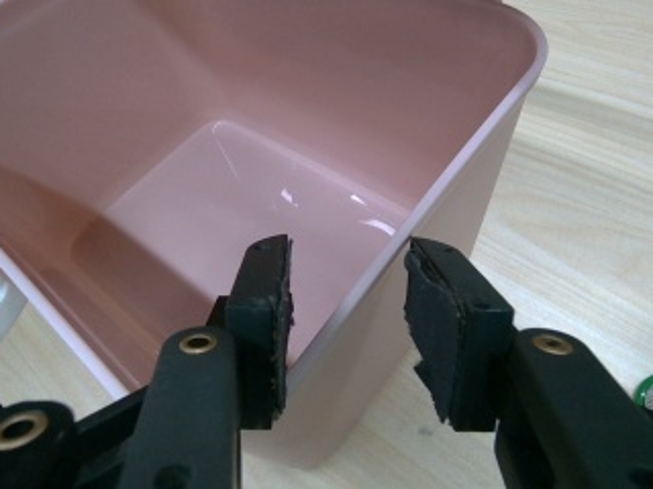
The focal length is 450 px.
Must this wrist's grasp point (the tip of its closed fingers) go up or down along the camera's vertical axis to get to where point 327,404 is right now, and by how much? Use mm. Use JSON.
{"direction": "down", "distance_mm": 35}

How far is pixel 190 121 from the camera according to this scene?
0.983 feet

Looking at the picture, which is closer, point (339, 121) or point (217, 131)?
point (339, 121)

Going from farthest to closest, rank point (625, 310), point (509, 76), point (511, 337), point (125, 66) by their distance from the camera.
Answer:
1. point (125, 66)
2. point (625, 310)
3. point (509, 76)
4. point (511, 337)

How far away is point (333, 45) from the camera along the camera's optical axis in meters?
0.205

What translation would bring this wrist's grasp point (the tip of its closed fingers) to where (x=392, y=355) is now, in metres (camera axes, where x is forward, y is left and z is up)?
(0.069, -0.022, -0.039)

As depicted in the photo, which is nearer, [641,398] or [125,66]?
[641,398]

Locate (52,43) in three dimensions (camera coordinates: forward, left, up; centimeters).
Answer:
(21.3, 13.6, 9.9)

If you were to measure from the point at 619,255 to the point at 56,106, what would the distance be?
0.995 feet

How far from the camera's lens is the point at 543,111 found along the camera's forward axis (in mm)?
291

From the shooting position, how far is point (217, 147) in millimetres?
300

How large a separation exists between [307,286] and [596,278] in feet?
0.483

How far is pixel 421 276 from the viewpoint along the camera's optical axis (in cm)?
8.5

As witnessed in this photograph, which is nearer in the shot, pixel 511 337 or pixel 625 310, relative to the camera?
pixel 511 337

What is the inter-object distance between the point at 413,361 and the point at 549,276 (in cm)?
8.5

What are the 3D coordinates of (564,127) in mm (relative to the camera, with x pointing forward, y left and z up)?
(281, -149, 74)

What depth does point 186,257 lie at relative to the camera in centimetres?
25.8

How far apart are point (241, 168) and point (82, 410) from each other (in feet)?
0.542

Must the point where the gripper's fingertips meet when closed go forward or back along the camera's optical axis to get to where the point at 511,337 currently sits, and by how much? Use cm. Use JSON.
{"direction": "back", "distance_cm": 4.2}

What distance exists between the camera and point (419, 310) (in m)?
0.087

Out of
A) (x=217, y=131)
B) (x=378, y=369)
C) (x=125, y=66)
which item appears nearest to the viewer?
(x=378, y=369)

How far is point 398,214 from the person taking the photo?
0.840ft

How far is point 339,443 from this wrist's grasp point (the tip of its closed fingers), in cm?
11.1

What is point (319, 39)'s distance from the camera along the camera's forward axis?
0.208 m

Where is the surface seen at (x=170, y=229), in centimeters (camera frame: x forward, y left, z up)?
(27.0, 9.6, 0.9)

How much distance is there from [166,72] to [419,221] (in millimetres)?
236
